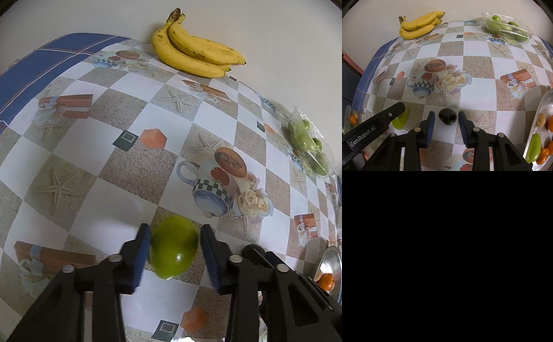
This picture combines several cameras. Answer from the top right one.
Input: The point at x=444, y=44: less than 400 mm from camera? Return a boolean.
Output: true
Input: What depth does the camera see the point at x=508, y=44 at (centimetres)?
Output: Estimated at 18.3 cm.
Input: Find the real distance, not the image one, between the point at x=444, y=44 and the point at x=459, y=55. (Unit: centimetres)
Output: Close to 7.0 cm.
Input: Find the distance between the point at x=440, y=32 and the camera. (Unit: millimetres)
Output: 280 mm from the camera.
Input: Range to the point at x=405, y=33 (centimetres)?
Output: 29.1 cm, roughly.
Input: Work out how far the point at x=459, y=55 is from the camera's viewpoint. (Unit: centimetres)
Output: The depth is 19.5 cm.
